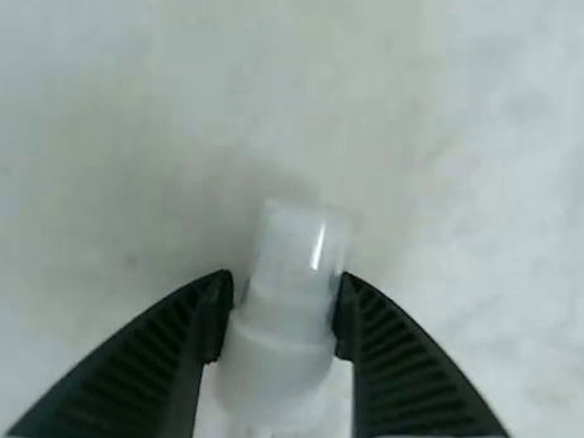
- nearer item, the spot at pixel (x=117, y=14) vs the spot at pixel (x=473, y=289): the spot at pixel (x=117, y=14)
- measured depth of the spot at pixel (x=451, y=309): 13.6 cm
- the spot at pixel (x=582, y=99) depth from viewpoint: 12.0 cm
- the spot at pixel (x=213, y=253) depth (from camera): 12.7 cm
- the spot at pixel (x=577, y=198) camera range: 12.7 cm
